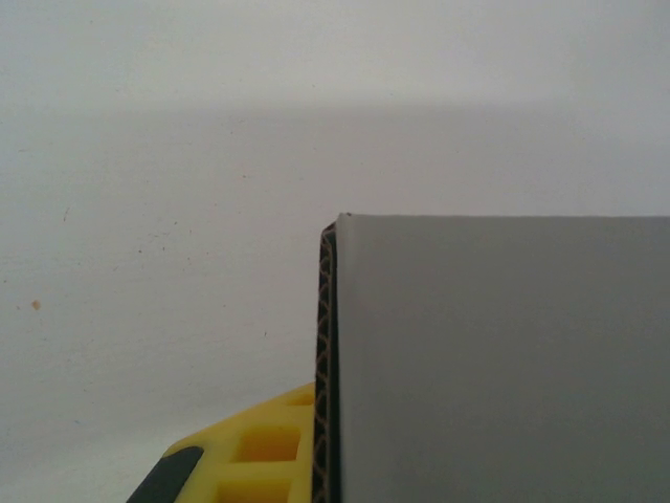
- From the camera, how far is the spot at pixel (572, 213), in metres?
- Its depth is about 0.274 metres.
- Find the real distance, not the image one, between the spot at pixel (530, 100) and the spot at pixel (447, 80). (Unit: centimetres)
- About 7.4 centimetres, straight-line.
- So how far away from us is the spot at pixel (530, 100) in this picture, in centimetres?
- Maybe 30.1 centimetres.
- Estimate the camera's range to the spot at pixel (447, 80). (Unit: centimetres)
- I'd say 27.4 centimetres.
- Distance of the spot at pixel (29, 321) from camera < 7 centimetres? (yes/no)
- no
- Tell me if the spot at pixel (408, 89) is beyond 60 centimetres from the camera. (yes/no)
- no
